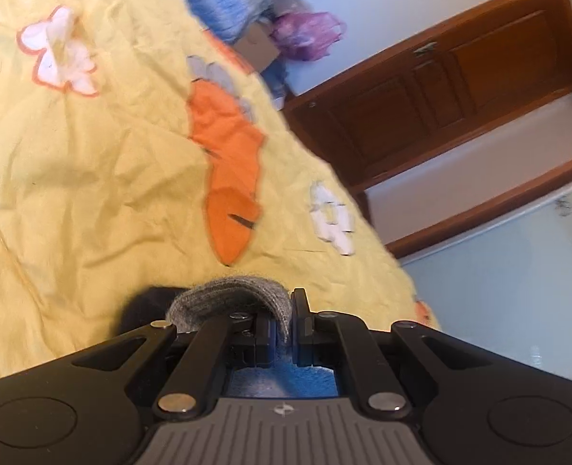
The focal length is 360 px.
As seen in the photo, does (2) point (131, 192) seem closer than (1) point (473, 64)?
Yes

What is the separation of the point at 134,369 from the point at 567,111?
2.738 m

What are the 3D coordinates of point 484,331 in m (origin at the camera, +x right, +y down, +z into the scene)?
(0.669, 0.339, 1.057)

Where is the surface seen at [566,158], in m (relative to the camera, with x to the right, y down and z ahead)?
(1.711, -0.423, 1.681)

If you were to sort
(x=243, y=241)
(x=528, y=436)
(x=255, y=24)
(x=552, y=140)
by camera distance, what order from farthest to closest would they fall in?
(x=552, y=140), (x=255, y=24), (x=243, y=241), (x=528, y=436)

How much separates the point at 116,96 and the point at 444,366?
21.2cm

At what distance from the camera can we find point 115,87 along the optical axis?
190 mm

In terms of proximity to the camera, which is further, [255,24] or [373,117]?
[373,117]

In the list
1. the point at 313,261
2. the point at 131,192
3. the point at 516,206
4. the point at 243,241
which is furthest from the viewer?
the point at 516,206

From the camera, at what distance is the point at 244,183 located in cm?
28.8

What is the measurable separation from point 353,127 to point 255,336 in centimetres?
222.7

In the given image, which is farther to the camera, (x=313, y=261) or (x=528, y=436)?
(x=313, y=261)

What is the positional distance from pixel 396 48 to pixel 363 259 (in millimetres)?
1786

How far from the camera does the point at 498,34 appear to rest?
1.629 metres

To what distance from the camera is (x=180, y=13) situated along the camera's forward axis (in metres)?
0.291

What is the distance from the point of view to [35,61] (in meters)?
0.140

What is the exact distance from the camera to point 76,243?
147 mm

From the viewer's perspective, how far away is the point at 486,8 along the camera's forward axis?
152.4 cm

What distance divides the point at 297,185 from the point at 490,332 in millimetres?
1022

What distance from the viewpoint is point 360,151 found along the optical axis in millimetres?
2309

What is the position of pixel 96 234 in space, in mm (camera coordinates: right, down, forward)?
(-92, 2, 158)

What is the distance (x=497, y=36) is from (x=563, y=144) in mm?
797

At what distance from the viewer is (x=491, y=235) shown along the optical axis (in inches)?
47.76
